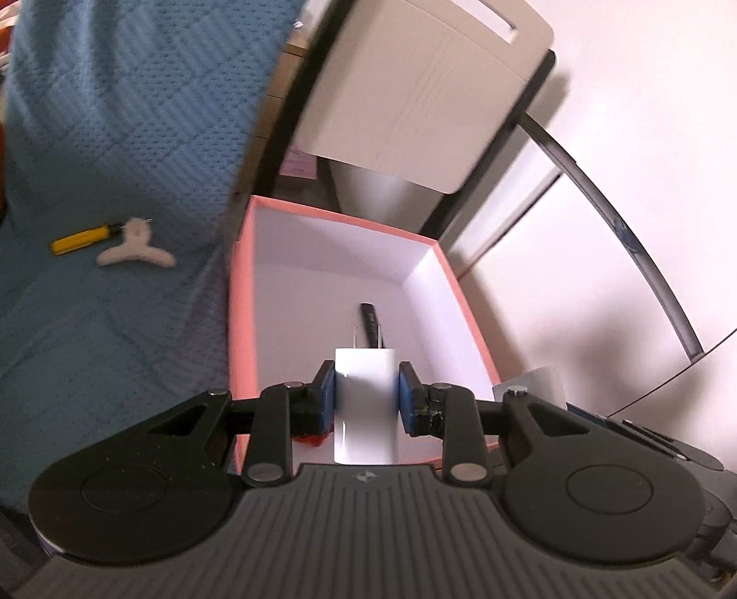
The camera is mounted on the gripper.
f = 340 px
What is the true 3D distance from point x=418, y=456 to point x=521, y=338?
A. 43 centimeters
B. 28 centimeters
C. 19 centimeters
-> B.
What is the true 3D distance from point x=421, y=376 to point x=435, y=21?
A. 12 centimeters
B. 51 centimeters
C. 103 centimeters
D. 25 centimeters
-> B.
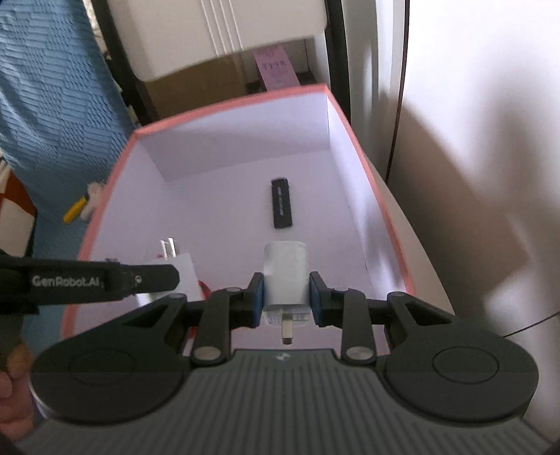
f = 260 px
What is the true 3D distance from point x=298, y=203 to point x=265, y=12?
A. 58 centimeters
B. 84 centimeters
C. 40 centimeters
D. 28 centimeters
-> D.
What is the true 3D distance from point x=410, y=247 to point x=245, y=295?
A. 25 centimeters
B. 15 centimeters
C. 41 centimeters
-> A.
